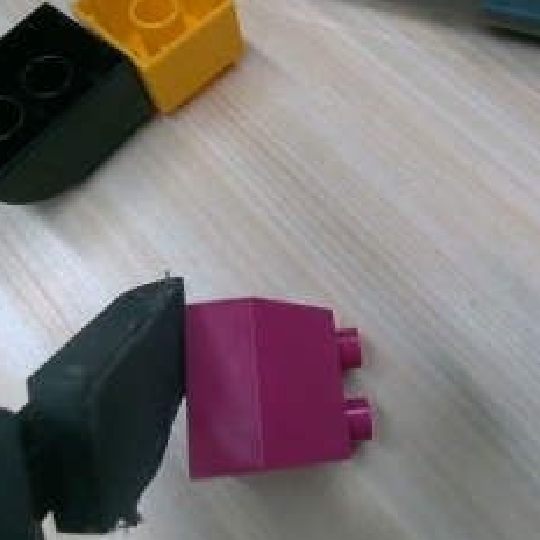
Please work out how wide the magenta brick located at (264,380) is. [cm] Reply in plain English.
Answer: Around 2.8 centimetres, I'd say.
Camera-wise, the magenta brick located at (264,380) or the orange brick located at (157,29), which is closer? Reply in plain English.
Answer: The magenta brick, I think.
How much distance separates the camera from the black brick located at (26,103) (cm)? Reply in plain English.
Answer: 12.6 centimetres.
